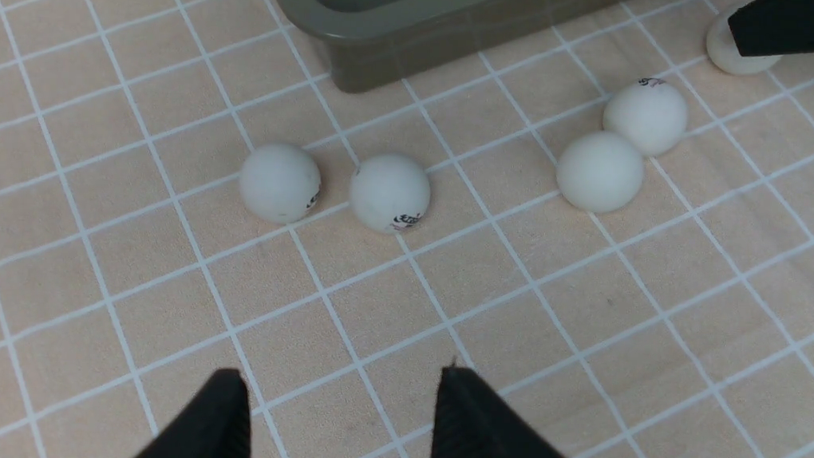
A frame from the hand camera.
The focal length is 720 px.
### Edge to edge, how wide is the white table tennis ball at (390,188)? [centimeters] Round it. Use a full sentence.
The white table tennis ball at (390,188) is approximately 4 centimeters in width.

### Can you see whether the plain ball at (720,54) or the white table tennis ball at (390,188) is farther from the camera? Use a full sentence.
Of the plain ball at (720,54) and the white table tennis ball at (390,188), the more distant from the viewpoint is the plain ball.

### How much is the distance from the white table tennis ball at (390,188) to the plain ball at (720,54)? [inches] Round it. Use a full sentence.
The actual distance between the white table tennis ball at (390,188) and the plain ball at (720,54) is close to 9 inches.

